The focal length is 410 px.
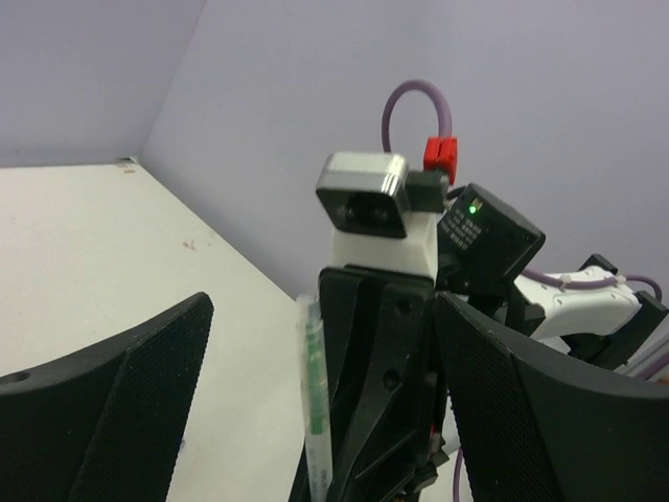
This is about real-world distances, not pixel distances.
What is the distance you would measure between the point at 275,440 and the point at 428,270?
17.29 inches

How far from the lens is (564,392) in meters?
0.07

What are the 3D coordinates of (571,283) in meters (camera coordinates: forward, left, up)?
(0.398, -0.227, -0.029)

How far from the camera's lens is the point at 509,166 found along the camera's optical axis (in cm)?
68.2

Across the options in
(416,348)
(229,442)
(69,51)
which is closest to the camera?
(416,348)

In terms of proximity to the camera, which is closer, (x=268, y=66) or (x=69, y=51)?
(x=69, y=51)

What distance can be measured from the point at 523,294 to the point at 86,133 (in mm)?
817

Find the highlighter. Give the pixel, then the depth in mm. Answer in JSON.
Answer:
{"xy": [314, 397], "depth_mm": 160}

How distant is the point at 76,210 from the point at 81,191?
0.201 feet

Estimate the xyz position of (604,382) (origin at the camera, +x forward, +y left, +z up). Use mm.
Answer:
(69, -45, -22)

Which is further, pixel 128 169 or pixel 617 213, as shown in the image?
pixel 128 169

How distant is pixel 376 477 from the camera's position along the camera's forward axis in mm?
197

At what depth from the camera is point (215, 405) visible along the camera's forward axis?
536mm

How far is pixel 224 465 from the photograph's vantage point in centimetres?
47.8

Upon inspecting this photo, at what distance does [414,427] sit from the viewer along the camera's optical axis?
0.20 metres

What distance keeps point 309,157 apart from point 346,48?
8.11 inches

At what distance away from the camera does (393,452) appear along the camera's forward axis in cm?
19.3

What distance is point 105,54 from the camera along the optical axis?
2.289 feet
